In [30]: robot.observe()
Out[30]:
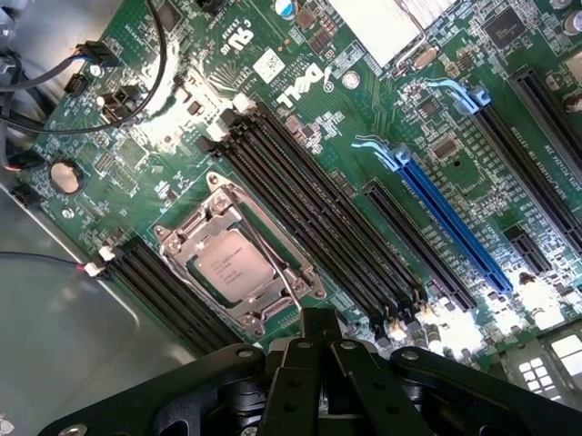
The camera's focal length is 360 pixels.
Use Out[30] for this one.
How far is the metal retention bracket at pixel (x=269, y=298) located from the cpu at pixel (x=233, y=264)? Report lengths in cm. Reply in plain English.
About 3.3 cm apart.

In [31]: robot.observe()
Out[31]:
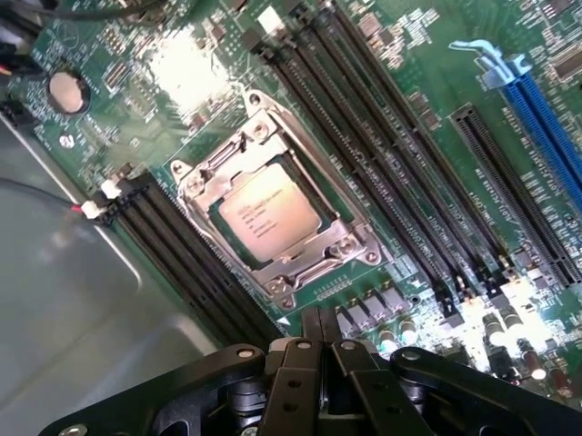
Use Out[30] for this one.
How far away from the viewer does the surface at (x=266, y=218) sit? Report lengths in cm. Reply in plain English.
Estimated at 21.3 cm.

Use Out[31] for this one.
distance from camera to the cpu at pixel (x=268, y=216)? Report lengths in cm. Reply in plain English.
Maybe 17.9 cm.

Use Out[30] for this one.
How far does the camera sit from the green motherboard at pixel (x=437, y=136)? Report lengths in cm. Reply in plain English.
Its depth is about 17.7 cm.

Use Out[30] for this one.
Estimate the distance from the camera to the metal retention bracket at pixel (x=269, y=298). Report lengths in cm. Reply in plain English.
The metal retention bracket at pixel (x=269, y=298) sits about 22.9 cm away.

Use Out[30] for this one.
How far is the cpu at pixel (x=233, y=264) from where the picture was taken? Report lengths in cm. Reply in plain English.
About 22.2 cm from the camera.

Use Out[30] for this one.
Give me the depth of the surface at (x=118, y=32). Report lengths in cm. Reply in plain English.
Looks like 19.2 cm.

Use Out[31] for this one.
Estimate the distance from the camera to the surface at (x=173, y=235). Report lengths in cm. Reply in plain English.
Approximately 20.4 cm.

